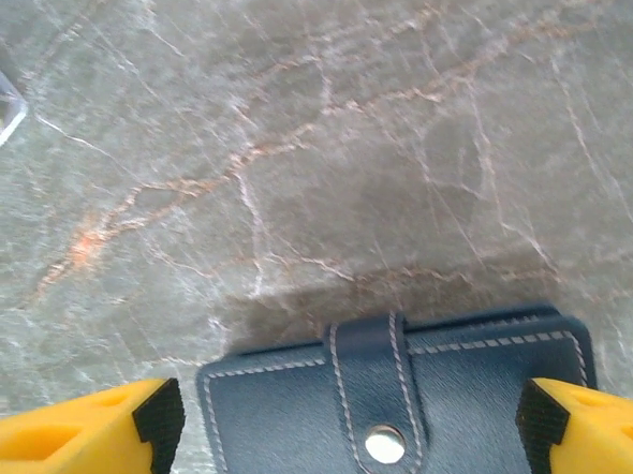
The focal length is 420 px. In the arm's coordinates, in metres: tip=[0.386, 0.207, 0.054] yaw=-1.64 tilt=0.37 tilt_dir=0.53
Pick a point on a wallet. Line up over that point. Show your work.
Wallet: at (322, 437)
Going straight down, the gripper lands at: (362, 367)
Error right in the image ~ -0.012 m
Error up in the image ~ -0.022 m
Image right, in the arm's axes = (cos(yaw), sin(yaw)) = (cos(-1.64), sin(-1.64)) = (-0.069, -0.998)
Image up, in the arm's axes = (-sin(yaw), cos(yaw)) = (0.998, -0.069)
Move = error right * image right + error up * image up = -0.012 * (-0.069, -0.998) + (-0.022) * (0.998, -0.069) = (-0.021, 0.013) m
New position = tip + move = (0.386, 0.207) + (-0.021, 0.013) = (0.365, 0.220) m
Length of the move = sqrt((-0.021)**2 + 0.013**2) = 0.025 m
Lined up already (within 0.02 m)? 0.025 >= 0.02, so no
